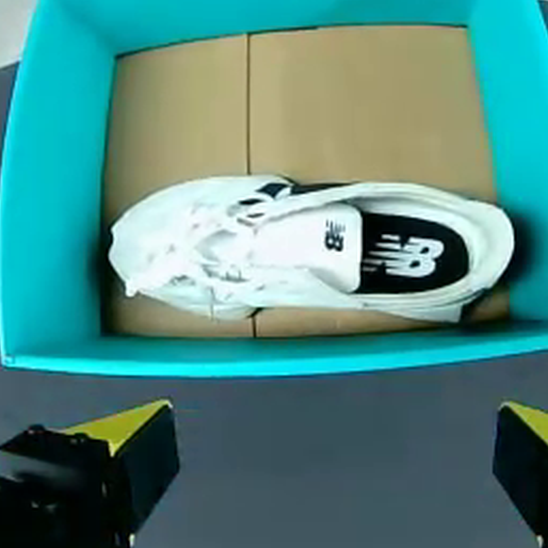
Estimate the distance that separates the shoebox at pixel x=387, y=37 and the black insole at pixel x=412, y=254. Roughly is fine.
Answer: approximately 8 in
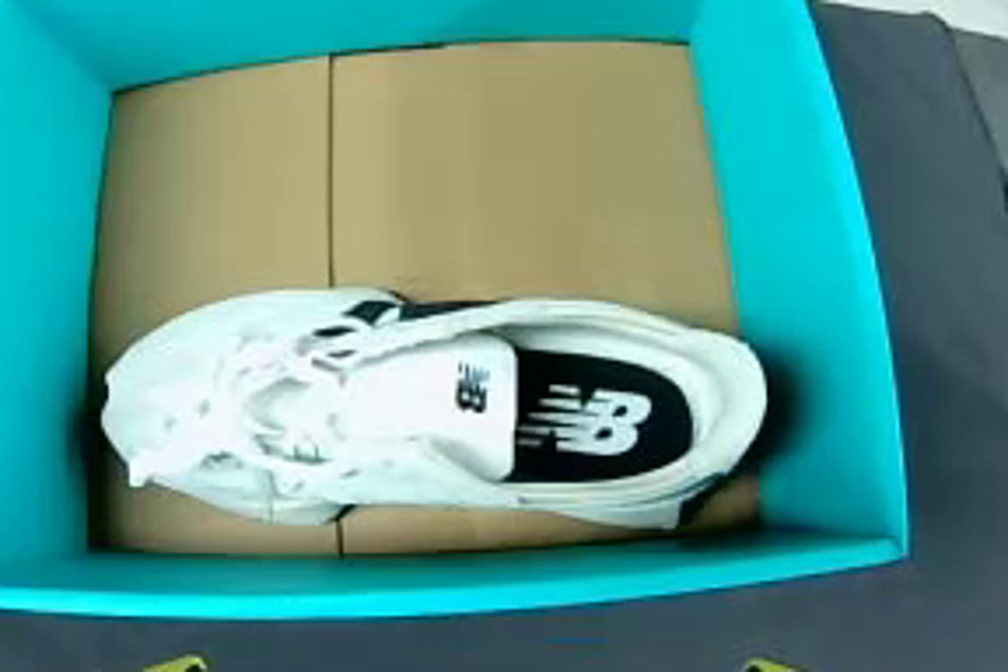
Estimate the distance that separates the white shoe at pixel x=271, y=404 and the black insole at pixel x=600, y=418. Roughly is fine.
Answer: approximately 5 in
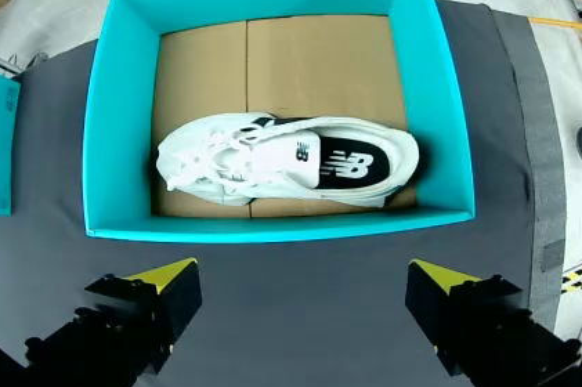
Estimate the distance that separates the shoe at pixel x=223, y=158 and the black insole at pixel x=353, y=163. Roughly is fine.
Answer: approximately 5 in
